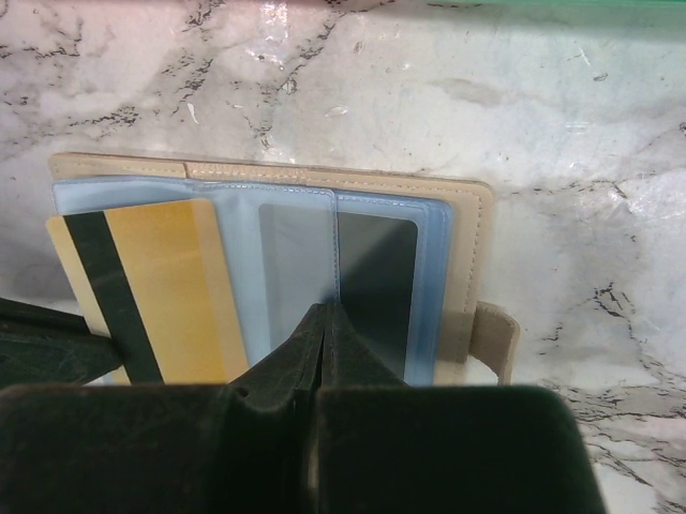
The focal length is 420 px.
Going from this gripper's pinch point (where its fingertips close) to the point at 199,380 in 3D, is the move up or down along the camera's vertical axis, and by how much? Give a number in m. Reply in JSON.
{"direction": "down", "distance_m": 0.030}

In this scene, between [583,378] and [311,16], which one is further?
[583,378]

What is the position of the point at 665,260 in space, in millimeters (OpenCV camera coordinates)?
(93, 0, 121)

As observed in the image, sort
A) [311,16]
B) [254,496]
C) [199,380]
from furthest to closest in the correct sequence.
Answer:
[199,380], [311,16], [254,496]

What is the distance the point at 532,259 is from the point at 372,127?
0.211ft

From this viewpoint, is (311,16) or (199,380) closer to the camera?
(311,16)

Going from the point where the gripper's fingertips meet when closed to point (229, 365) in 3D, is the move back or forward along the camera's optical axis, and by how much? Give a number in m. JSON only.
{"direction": "forward", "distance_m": 0.022}

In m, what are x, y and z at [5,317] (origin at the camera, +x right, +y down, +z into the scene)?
(-0.118, 0.020, 0.144)

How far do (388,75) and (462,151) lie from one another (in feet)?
0.10

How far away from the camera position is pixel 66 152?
0.16 metres

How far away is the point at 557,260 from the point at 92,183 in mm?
157

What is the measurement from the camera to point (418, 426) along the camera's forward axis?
3.2 centimetres

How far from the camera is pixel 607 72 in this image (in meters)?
0.10

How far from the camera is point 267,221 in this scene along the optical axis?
5.65 inches

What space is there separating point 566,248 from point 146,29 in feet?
0.48

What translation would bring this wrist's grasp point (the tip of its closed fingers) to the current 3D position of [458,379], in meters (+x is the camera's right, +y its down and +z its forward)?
(0.047, 0.024, 0.002)

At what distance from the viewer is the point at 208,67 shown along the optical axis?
132mm

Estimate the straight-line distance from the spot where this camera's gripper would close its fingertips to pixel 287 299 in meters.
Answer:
0.02

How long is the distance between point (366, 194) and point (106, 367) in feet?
0.39

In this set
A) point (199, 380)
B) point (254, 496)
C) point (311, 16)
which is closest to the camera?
point (254, 496)

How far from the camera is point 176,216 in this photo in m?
0.14

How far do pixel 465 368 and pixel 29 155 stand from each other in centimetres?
18.8

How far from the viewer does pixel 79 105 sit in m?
0.15

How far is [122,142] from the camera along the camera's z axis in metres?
0.15

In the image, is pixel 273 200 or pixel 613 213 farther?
pixel 273 200

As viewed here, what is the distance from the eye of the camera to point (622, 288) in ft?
0.42

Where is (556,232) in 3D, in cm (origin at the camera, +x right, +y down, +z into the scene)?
(6.3, -0.8, 12.6)
